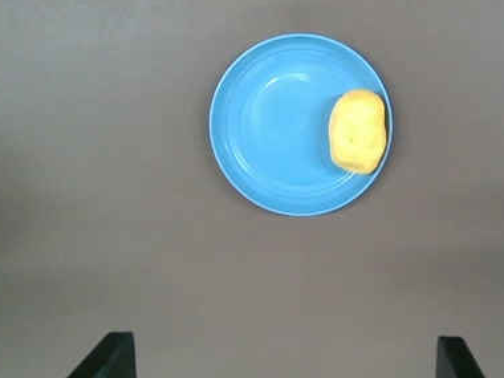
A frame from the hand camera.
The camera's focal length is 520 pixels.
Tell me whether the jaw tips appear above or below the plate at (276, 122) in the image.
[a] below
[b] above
a
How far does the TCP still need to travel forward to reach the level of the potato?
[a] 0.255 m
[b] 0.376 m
b
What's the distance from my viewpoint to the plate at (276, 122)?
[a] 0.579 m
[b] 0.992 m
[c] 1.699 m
a
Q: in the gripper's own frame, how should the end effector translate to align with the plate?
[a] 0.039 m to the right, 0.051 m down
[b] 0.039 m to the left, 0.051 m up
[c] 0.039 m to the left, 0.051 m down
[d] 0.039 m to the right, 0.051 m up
b
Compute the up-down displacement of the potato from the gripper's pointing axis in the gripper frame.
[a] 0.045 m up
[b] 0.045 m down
a
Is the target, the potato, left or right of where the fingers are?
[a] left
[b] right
b
